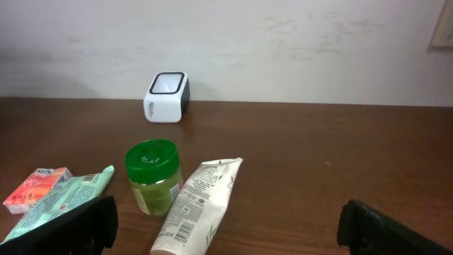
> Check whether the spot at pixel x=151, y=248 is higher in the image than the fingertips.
No.
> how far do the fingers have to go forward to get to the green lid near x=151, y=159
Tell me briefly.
Around 165 millimeters to go.
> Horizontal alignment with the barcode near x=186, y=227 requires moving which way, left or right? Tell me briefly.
My answer: left.
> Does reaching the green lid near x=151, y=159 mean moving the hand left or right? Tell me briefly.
The answer is left.
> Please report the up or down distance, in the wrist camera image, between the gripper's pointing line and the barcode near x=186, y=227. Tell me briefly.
Target offset 124 millimeters down.
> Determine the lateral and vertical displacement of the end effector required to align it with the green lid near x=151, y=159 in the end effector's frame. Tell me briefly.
Shift 89 millimeters left and 81 millimeters down.
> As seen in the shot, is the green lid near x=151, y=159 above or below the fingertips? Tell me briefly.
In the shot, the green lid near x=151, y=159 is above the fingertips.
